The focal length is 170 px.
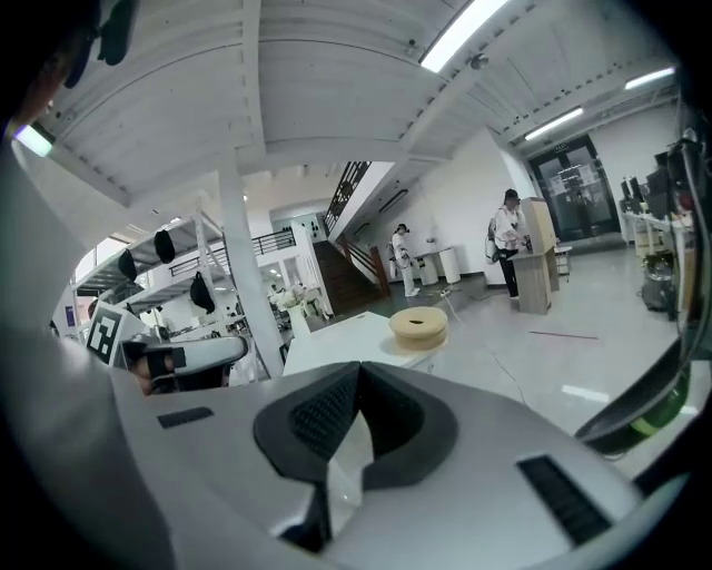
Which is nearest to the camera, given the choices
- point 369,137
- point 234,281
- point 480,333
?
point 234,281

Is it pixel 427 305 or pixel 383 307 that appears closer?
pixel 427 305

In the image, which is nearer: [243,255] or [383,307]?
[243,255]

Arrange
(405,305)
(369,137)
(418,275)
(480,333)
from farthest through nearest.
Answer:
(418,275) > (405,305) > (369,137) > (480,333)

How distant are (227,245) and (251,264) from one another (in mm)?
320

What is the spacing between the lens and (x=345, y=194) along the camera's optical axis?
16.637 ft

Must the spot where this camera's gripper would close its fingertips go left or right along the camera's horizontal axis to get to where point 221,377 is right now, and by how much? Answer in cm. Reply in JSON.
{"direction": "left", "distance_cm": 14.8}

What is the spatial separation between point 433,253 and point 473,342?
2.42 metres

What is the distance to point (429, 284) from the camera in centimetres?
378.7

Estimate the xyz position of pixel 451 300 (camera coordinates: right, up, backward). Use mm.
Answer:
(1426, -327, -2457)

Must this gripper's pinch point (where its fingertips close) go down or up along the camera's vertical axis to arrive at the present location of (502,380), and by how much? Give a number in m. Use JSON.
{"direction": "down", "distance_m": 0.706}

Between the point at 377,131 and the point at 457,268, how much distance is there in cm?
287.5

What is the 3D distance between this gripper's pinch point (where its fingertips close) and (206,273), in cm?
134.6

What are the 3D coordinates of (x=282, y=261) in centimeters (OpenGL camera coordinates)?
(-352.3, 81.9, -699.4)

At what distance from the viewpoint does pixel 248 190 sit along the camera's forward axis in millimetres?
6384

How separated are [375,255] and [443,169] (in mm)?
2471

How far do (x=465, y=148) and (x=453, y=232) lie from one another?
1700mm

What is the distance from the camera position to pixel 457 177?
2.73 m

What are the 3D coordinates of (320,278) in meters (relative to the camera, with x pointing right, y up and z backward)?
(-0.880, 0.013, -3.587)

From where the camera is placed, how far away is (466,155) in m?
2.38

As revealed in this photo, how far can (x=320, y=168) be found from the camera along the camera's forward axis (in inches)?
286.21

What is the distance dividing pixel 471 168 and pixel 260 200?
26.648 feet

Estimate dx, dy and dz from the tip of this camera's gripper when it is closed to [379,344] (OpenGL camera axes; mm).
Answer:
(84, -217, -557)

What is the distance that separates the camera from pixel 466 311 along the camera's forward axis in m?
2.37

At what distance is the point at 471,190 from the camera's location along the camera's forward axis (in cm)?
259.6

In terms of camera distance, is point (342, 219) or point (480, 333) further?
point (342, 219)

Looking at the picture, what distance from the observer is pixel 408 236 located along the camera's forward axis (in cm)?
452.0
